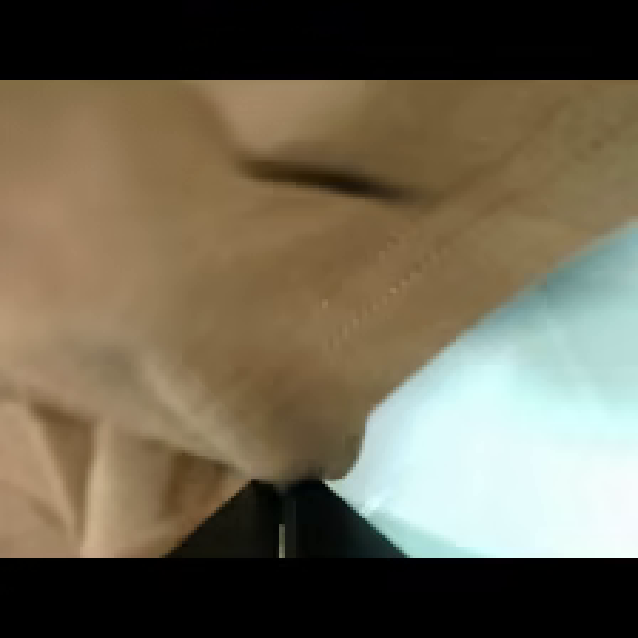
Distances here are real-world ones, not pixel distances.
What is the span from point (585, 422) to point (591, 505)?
2.4cm

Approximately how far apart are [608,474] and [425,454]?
0.147ft

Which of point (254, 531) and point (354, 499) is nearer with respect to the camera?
point (254, 531)

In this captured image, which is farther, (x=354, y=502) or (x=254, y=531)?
(x=354, y=502)

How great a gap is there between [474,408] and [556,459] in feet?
0.074

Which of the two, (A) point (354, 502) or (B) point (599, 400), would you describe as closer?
(B) point (599, 400)

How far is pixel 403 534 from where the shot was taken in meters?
0.197

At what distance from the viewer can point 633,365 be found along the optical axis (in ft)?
0.456

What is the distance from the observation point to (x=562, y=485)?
0.530 feet

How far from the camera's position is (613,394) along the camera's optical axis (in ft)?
0.473

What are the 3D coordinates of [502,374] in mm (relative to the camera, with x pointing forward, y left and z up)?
(157, -54, -5)

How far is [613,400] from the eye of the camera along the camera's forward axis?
0.145m

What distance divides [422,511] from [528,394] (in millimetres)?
52

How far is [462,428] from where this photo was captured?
0.556 feet

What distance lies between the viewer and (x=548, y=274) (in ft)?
0.465

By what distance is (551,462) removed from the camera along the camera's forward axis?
16.0 cm

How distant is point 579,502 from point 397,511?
0.169 ft

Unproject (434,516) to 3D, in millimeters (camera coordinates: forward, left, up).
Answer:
(188, -45, -47)

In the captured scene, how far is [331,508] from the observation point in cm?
15.8

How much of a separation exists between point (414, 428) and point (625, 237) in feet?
0.236

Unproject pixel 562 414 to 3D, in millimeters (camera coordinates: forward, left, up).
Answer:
(153, -67, -14)
